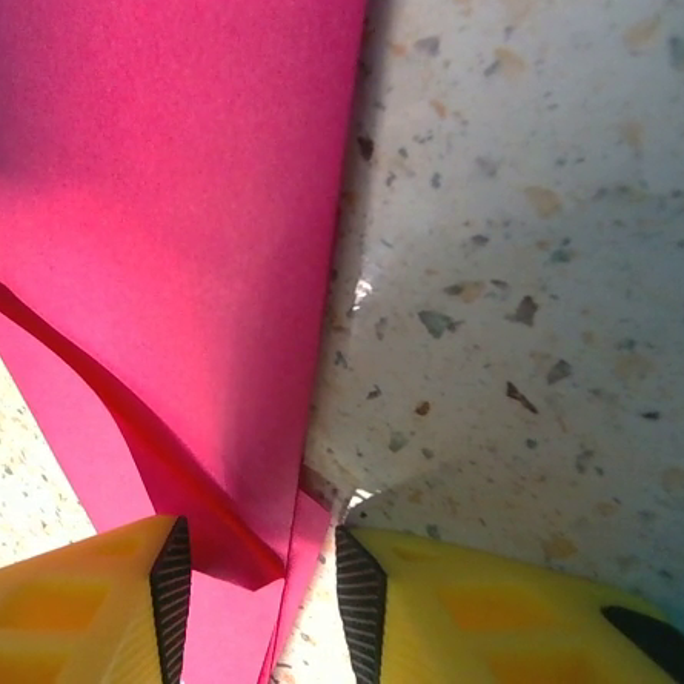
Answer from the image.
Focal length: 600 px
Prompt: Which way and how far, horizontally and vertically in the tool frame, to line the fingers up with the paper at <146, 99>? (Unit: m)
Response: The gripper should go 0.017 m left and 0.063 m up.

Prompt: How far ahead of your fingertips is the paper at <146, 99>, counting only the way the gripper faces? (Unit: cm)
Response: Close to 1.6 cm.

